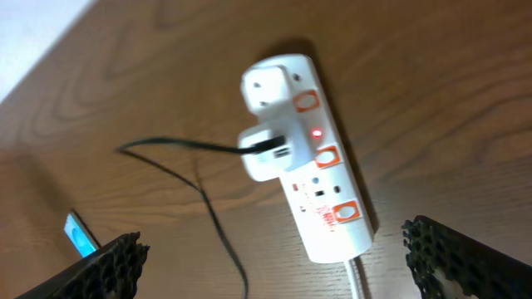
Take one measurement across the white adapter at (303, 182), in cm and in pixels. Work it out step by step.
Actual size ≈ 20.8 cm
Endpoints: (259, 61), (332, 262)
Size in the image = √((332 − 259)² + (262 − 61)²) = 214 px
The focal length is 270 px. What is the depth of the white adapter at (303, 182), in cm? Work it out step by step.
Depth = focal length × actual size ÷ size in the image = 270 × 20.8 ÷ 214 = 26.2 cm
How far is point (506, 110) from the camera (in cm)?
19.9
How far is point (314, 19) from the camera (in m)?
0.252
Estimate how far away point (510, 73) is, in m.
0.194
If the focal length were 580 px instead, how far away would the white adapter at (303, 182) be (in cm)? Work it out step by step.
Depth = focal length × actual size ÷ size in the image = 580 × 20.8 ÷ 214 = 56.4 cm
